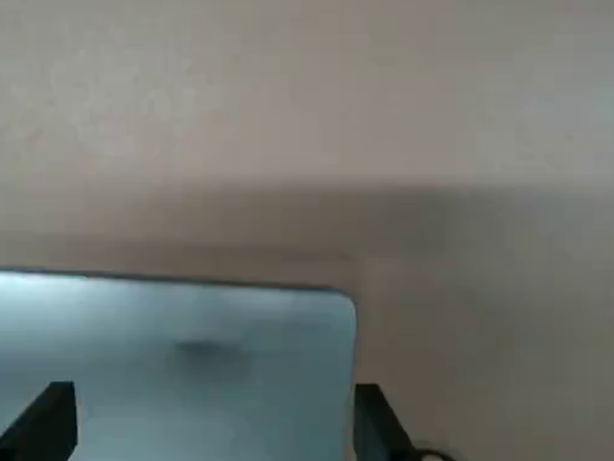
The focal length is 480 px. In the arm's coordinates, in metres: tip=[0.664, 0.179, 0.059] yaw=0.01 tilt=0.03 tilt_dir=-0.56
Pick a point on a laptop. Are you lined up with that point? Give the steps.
Laptop: pixel (212, 388)
Going straight down, the gripper lands at: (223, 334)
Gap right in the picture: about -0.005 m
Gap up in the picture: about -0.025 m
Picture right, in the arm's axes = (cos(yaw), sin(yaw)) = (cos(0.01), sin(0.01)) = (1.000, 0.010)
Picture up, in the arm's axes = (-sin(yaw), cos(yaw)) = (-0.010, 1.000)
Move = gap right * picture right + gap up * picture up = -0.005 * (1.000, 0.010) + (-0.025) * (-0.010, 1.000) = (-0.005, -0.025) m
Target = tip + move = (0.664, 0.179) + (-0.005, -0.025) = (0.659, 0.154) m
Distance to move = sqrt((-0.005)^2 + (-0.025)^2) = 0.025 m
Lined up (within 0.02 m)? 0.025 >= 0.02, so no
